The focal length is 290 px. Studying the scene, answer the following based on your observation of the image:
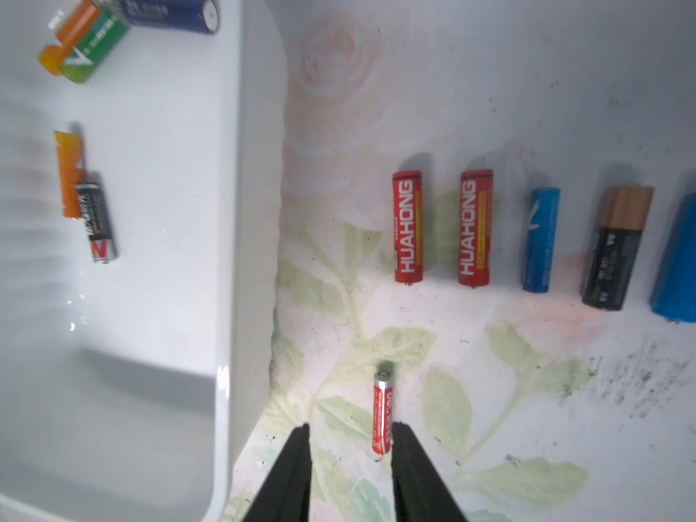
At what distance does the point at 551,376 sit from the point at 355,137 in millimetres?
146

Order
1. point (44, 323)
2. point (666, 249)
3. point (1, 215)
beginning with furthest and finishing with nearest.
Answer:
point (44, 323), point (1, 215), point (666, 249)

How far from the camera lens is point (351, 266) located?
0.153 m

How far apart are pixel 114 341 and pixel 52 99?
0.136 m

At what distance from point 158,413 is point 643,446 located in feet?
0.879

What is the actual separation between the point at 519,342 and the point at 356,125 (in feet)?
0.417

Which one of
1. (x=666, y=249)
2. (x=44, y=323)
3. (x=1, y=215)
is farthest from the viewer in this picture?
(x=44, y=323)

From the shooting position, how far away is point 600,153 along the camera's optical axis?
12.8 centimetres

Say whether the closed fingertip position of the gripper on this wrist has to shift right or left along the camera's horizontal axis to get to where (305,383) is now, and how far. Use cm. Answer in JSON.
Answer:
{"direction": "left", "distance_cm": 2.3}

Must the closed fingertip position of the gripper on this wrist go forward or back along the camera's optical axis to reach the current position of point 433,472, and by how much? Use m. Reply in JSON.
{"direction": "back", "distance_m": 0.023}

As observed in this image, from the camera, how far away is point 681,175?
0.410 feet

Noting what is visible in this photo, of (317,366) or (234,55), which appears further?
(317,366)

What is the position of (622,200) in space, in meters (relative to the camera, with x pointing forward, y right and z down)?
(0.120, 0.109, -0.022)

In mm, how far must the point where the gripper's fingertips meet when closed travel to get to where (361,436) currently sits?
87

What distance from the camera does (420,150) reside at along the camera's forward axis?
0.454 ft

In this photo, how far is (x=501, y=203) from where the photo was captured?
0.449 ft

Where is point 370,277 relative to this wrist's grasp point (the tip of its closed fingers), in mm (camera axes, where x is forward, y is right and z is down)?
(58, 14, -45)

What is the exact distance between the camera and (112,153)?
162 millimetres

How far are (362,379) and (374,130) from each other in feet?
0.400

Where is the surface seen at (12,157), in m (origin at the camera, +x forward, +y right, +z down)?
(0.152, -0.179, -0.051)

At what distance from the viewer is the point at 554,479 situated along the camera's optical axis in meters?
0.156

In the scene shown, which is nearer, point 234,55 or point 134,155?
point 234,55

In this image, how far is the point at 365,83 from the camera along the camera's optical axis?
13.7 cm

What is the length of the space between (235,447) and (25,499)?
0.118 m

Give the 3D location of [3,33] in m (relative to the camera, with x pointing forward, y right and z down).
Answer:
(0.142, -0.170, -0.105)

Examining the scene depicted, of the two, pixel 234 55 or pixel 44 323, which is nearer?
pixel 234 55

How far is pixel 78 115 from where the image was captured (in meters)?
0.162
